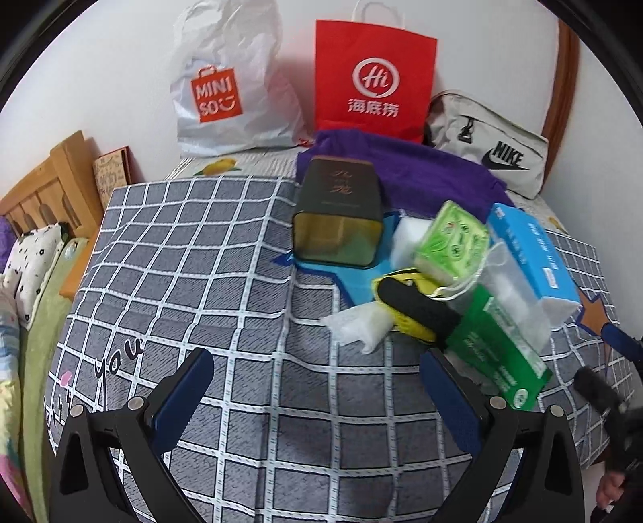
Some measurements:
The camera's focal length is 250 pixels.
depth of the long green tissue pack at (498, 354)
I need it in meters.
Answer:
Around 0.144 meters.
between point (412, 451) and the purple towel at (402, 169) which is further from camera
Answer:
My answer is the purple towel at (402, 169).
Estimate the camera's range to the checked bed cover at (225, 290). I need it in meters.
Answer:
It's roughly 0.214 meters from the lens.
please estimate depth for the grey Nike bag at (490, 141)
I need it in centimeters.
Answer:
The camera is 36.4 centimeters from the grey Nike bag at (490, 141).
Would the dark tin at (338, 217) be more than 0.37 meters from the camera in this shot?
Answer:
no
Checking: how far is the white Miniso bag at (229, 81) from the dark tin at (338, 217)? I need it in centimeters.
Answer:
Straight line: 31.5 centimeters.
